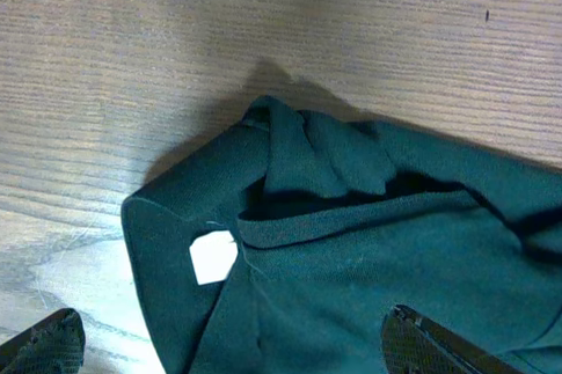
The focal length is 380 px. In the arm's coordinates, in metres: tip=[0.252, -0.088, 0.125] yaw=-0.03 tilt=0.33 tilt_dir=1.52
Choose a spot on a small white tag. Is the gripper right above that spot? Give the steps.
Small white tag: at (212, 257)
Going straight down, the gripper lands at: (230, 223)
Offset right in the image ≈ -0.010 m
Offset up in the image ≈ -0.022 m
Image right, in the arm's axes = (cos(yaw), sin(yaw)) = (cos(-0.03), sin(-0.03)) = (1.000, -0.030)
Image up, in the arm's axes = (-sin(yaw), cos(yaw)) = (0.030, 1.000)
Move = offset right · image right + offset up · image up = -0.010 · (1.000, -0.030) + (-0.022) · (0.030, 1.000) = (-0.011, -0.022) m
Goal = tip + move = (0.252, -0.088) + (-0.011, -0.022) = (0.241, -0.110) m
Distance to move = √((-0.011)² + (-0.022)²) = 0.025 m
Lined up (within 0.02 m)? 0.025 ≥ 0.02, so no
